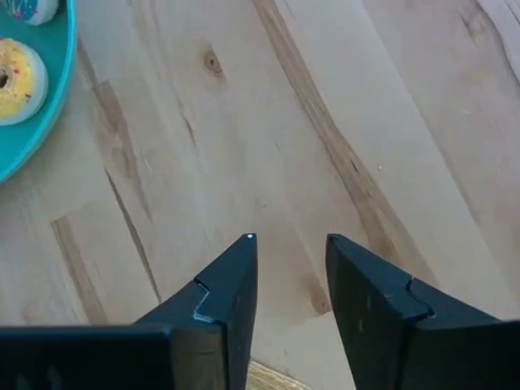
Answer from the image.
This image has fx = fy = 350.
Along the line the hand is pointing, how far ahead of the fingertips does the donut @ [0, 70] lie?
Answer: 111 millimetres
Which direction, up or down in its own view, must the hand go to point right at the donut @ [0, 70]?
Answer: Up
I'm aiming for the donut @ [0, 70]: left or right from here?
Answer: Left
